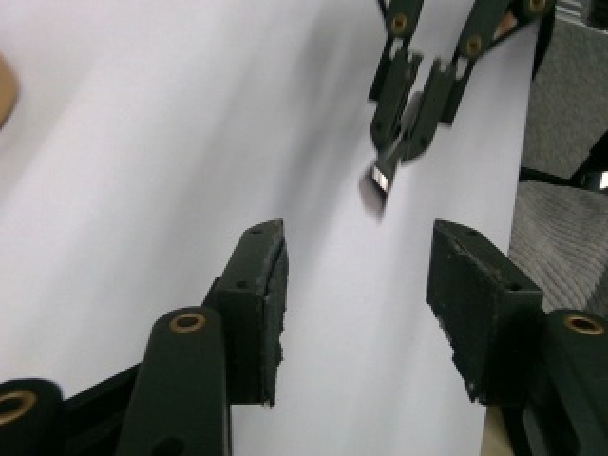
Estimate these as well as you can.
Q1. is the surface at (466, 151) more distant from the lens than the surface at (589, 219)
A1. No.

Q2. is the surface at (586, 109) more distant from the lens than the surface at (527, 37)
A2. Yes.

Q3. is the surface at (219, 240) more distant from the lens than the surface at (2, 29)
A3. No.

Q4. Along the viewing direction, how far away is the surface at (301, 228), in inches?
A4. 9.3

